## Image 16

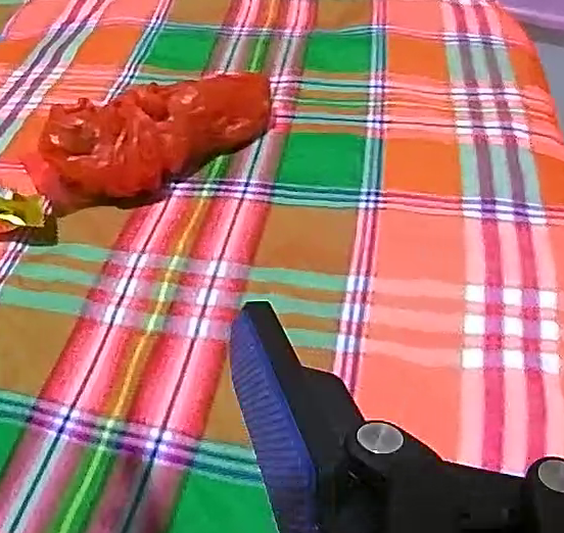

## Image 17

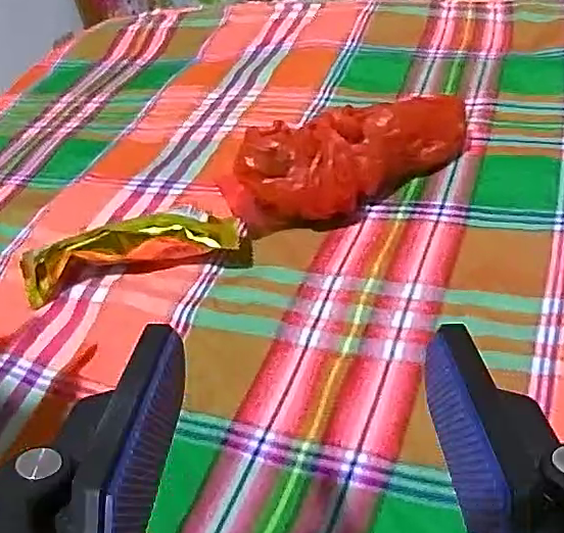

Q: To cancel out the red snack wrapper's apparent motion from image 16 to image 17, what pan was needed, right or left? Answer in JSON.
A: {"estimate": "right"}
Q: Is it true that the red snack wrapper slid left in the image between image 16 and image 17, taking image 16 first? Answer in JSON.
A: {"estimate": "no"}
